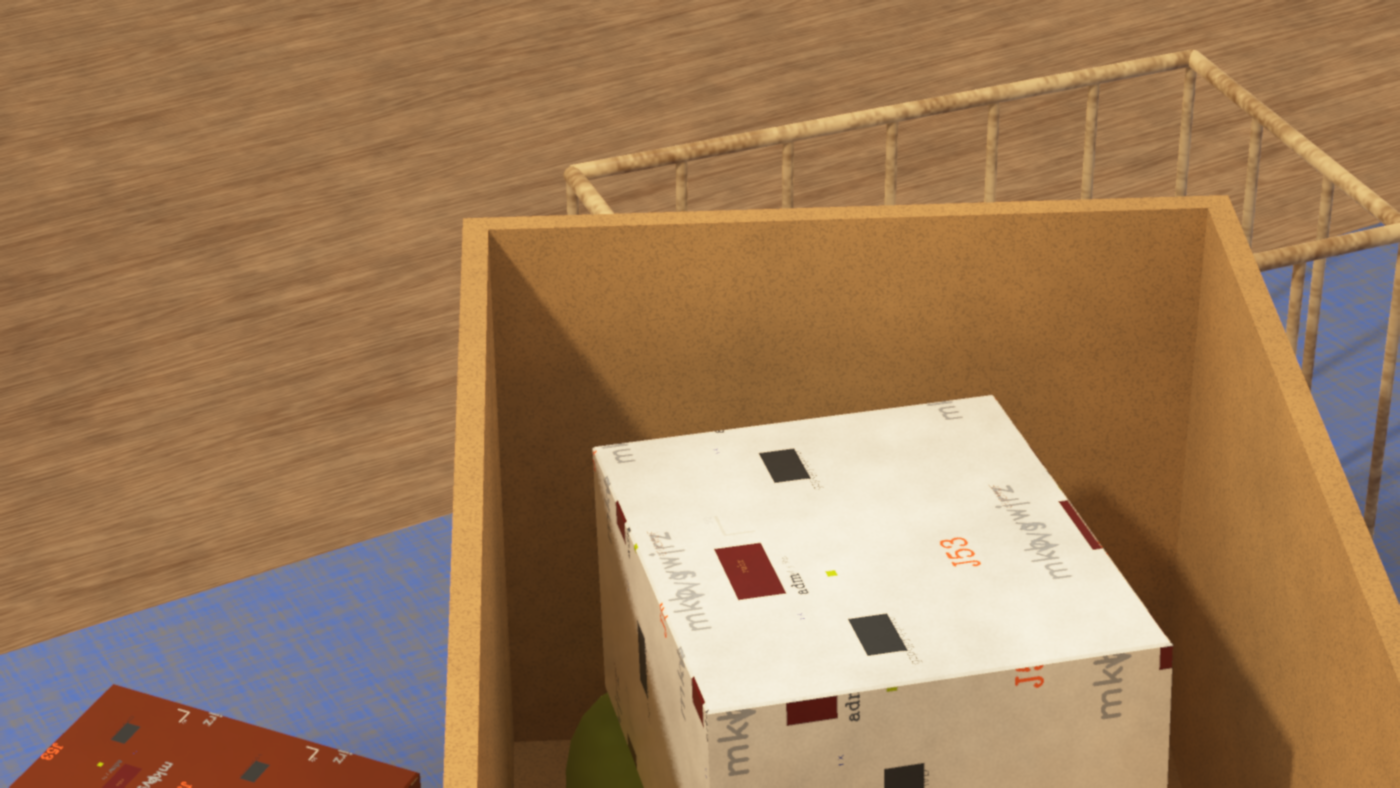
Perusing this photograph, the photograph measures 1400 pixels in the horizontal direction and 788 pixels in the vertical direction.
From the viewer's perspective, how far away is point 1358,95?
3469 millimetres

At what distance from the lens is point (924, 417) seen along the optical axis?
39.93 inches

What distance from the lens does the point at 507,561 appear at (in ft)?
3.587

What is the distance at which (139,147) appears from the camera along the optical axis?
133.16 inches

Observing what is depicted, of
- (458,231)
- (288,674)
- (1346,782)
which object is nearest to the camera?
(1346,782)

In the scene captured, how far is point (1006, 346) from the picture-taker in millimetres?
1056

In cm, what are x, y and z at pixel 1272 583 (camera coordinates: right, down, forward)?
(17.9, 5.9, 95.2)

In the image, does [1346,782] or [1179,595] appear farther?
[1179,595]

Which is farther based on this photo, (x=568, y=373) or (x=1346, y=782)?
(x=568, y=373)

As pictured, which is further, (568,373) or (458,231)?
(458,231)

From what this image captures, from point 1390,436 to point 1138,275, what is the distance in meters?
0.316

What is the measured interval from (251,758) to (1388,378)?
0.469 metres

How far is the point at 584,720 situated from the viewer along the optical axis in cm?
104.8

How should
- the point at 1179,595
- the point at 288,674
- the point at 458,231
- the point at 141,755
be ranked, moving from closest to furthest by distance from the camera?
the point at 141,755 → the point at 1179,595 → the point at 288,674 → the point at 458,231

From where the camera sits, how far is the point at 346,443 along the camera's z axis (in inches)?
112.64

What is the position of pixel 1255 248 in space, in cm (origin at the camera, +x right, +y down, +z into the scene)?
(57.6, -15.1, 316.7)

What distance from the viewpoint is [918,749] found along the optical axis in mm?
875

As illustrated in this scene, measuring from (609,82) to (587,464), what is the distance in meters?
2.470

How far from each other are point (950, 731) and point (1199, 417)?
22.6 centimetres

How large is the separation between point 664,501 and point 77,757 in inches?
8.69

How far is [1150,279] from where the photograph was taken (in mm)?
1045

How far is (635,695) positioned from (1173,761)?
246mm

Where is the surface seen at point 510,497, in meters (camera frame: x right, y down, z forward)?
(-0.067, 0.037, 1.079)
